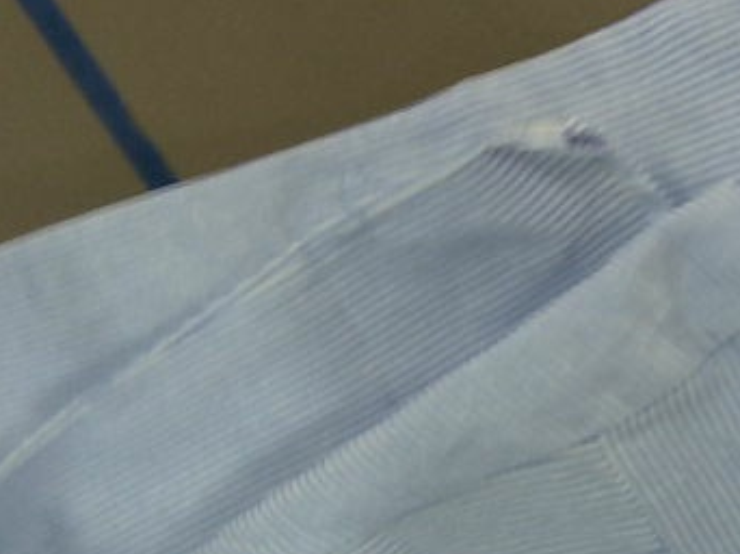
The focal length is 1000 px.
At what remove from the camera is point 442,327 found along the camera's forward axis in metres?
0.259

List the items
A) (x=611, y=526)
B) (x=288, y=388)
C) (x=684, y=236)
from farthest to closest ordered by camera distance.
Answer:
(x=288, y=388)
(x=611, y=526)
(x=684, y=236)

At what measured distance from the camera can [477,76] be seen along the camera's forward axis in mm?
255

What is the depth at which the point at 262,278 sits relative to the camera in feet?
0.882

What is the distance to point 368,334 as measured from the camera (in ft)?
0.870

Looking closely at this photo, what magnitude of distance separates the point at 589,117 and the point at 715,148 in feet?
0.100

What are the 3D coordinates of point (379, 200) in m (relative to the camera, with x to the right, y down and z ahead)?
(0.003, -0.020, 0.257)

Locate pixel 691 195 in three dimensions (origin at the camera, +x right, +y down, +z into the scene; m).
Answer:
(0.076, -0.019, 0.235)

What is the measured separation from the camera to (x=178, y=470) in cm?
28.2

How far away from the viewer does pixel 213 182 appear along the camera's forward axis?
27.2cm

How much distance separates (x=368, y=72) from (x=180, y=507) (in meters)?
0.130

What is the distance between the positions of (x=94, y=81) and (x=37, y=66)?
1.9 cm

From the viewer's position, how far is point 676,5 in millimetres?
235

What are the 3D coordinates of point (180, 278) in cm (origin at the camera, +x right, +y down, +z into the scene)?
(-5.2, 0.0, 27.7)

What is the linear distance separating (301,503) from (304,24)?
0.126 metres

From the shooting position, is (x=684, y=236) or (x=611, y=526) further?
(x=611, y=526)

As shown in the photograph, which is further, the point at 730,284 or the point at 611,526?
the point at 611,526

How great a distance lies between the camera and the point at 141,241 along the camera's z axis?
279mm

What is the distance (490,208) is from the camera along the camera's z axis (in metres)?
0.247

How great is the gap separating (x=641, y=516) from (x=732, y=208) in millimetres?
80

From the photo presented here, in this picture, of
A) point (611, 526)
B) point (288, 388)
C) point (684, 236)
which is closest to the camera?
point (684, 236)

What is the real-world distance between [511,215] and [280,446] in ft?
0.293

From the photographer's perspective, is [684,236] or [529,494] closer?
[684,236]
